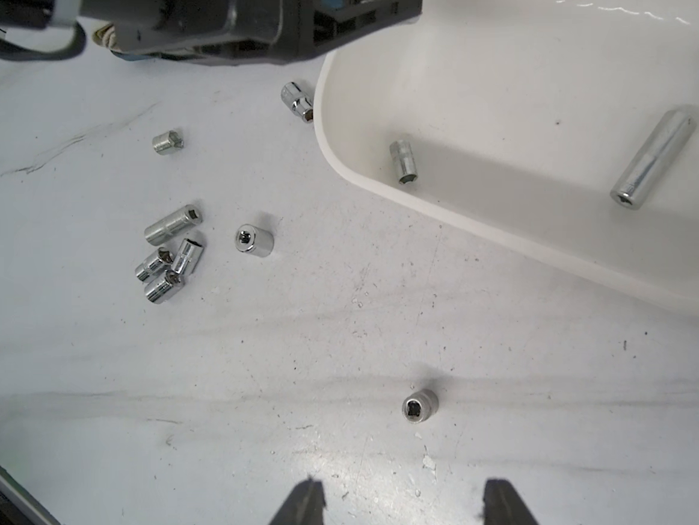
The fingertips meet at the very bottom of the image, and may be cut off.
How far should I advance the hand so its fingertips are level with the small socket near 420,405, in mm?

112 millimetres

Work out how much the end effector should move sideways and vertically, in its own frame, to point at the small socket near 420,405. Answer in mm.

right: 8 millimetres, down: 78 millimetres

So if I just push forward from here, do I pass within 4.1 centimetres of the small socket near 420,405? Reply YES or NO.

NO

